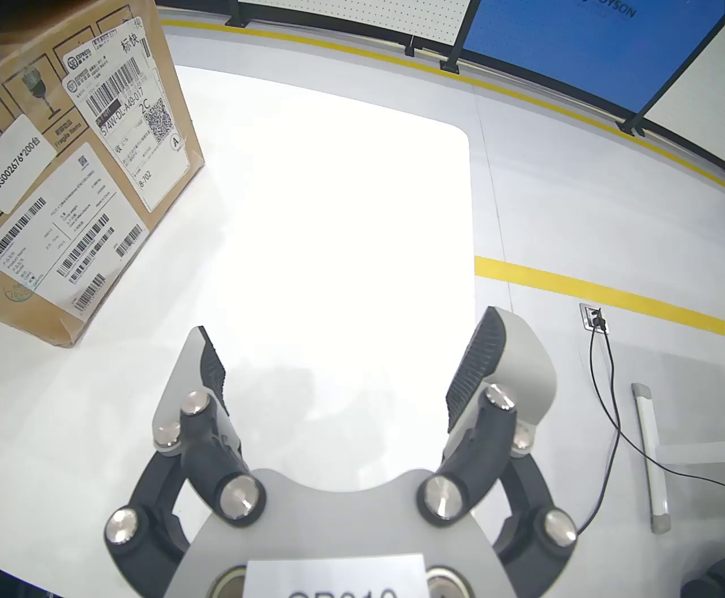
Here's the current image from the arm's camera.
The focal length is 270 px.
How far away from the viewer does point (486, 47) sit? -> approx. 170.7cm
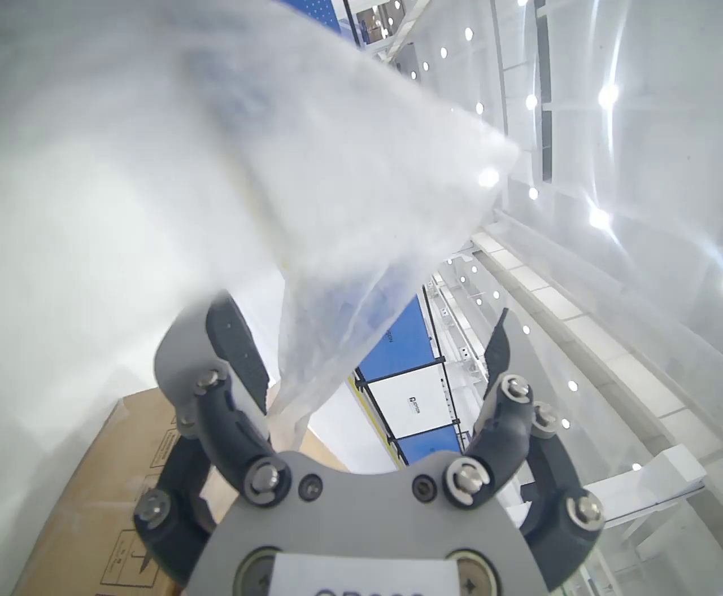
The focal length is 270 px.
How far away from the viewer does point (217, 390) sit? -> approx. 7.5cm
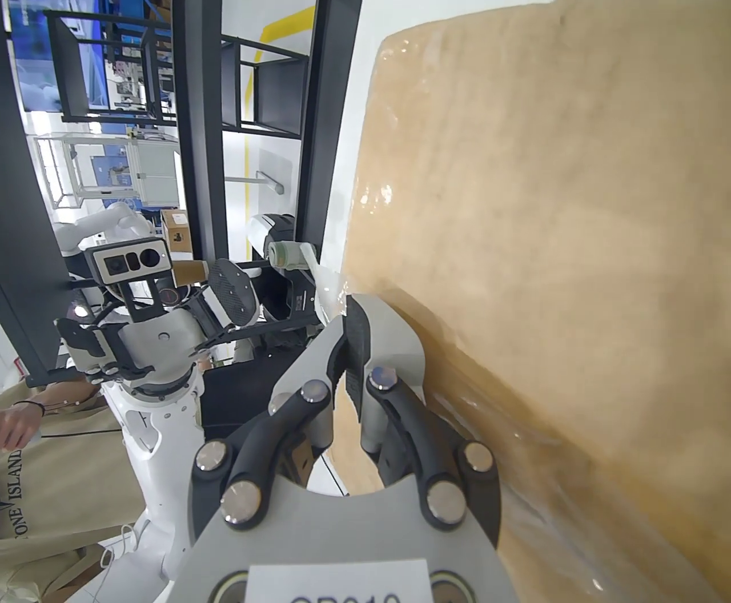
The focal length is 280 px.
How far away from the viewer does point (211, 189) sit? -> approx. 44.2cm
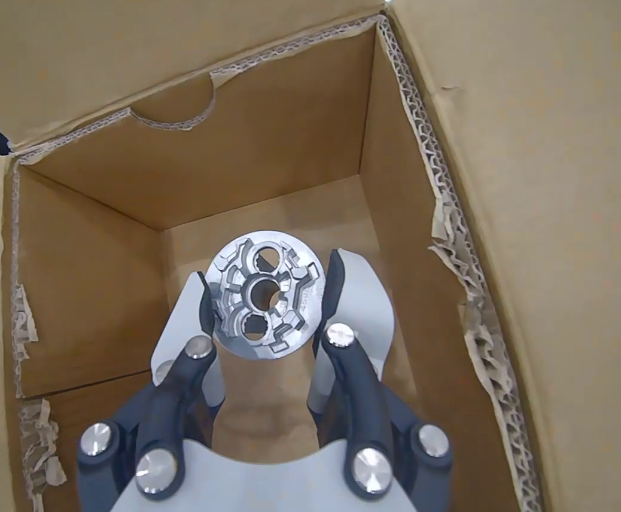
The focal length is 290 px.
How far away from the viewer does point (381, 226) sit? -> approx. 24.9cm
